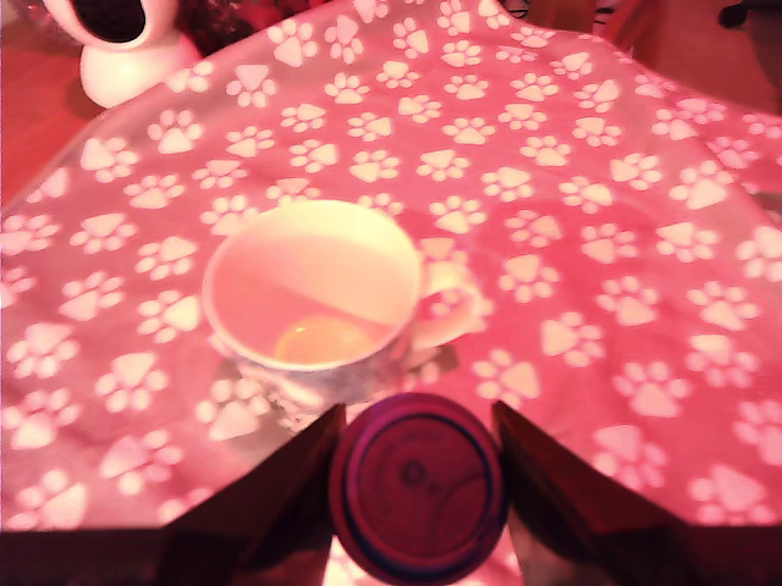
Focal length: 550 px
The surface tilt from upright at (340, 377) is 3 degrees.
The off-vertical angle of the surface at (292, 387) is 3 degrees.
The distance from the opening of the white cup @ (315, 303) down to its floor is 7.2 centimeters.
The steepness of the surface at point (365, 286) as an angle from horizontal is 83 degrees.
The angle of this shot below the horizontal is 53 degrees.
